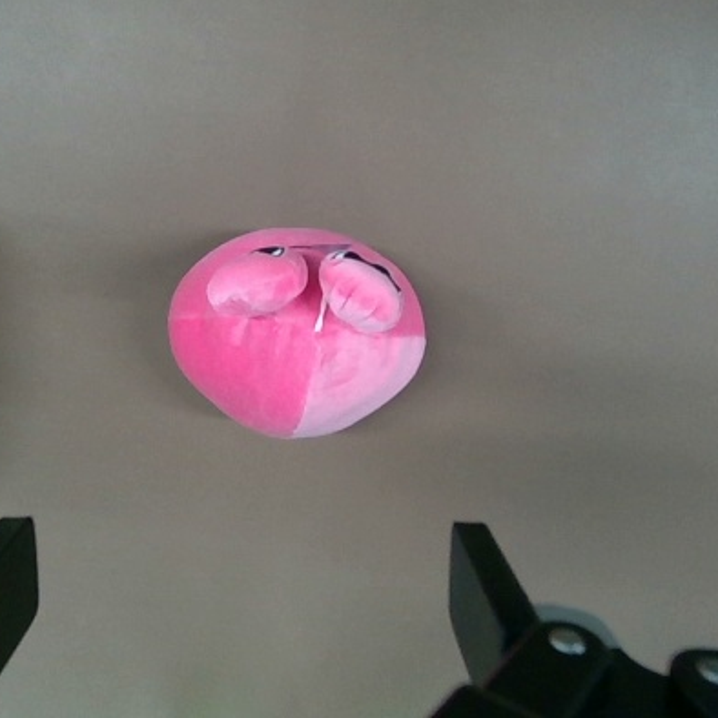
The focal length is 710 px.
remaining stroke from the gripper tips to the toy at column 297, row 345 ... 27.8 centimeters
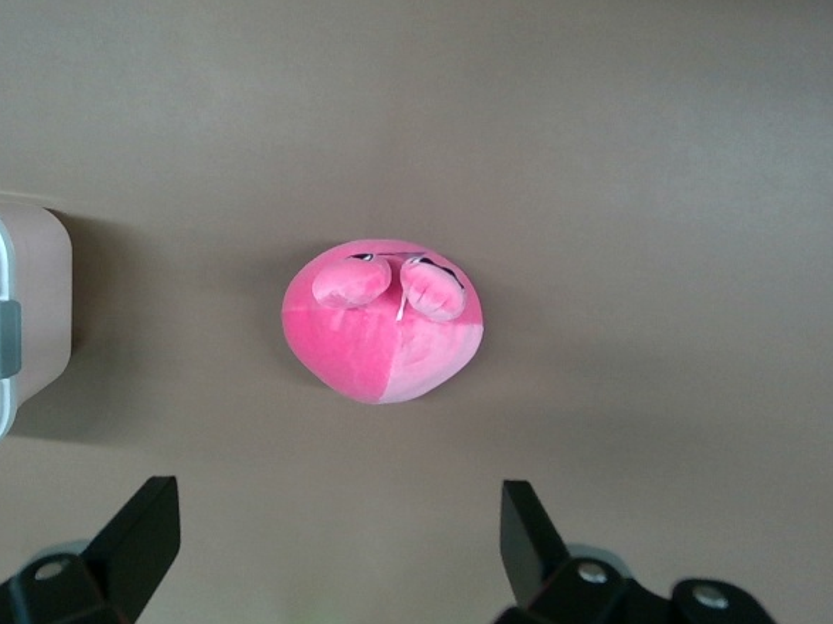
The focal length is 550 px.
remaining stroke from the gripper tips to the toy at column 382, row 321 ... 27.7 centimeters
